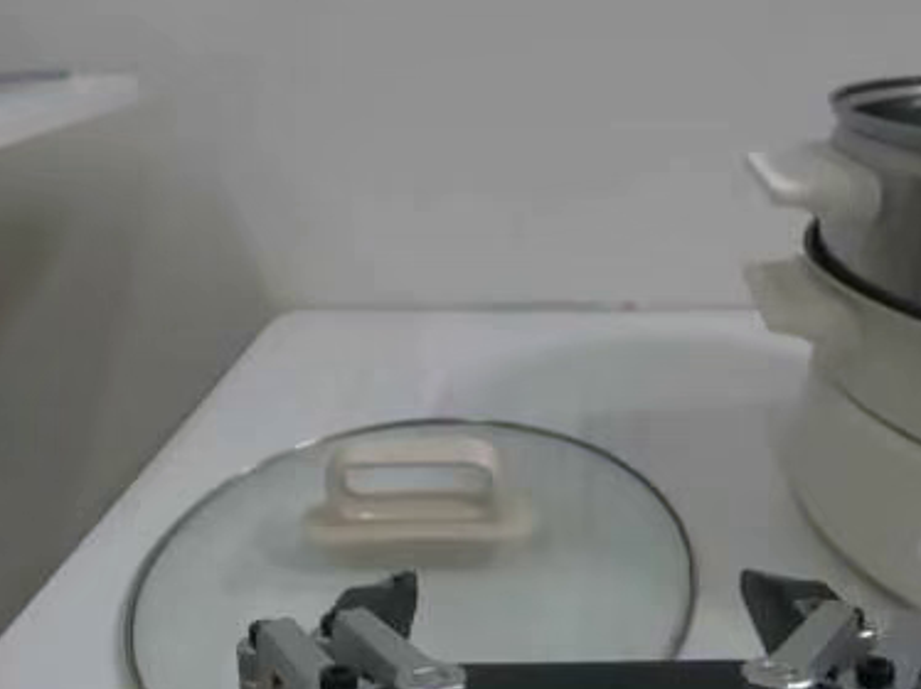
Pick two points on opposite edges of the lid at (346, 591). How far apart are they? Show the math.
Real size: about 28.4 cm
Opposite edges: (127, 657), (663, 498)
Apparent size = sqrt((663 - 127)^2 + (657 - 498)^2) = 559 px
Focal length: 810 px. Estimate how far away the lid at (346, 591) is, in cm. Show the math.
Depth = focal length * real size / apparent size = 810 * 28.4 / 559 = 41.2 cm
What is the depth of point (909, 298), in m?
0.326
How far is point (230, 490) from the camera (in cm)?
48.2
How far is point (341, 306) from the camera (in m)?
0.748
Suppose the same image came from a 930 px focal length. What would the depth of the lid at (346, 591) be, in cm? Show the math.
Depth = focal length * real size / apparent size = 930 * 28.4 / 559 = 47.2 cm
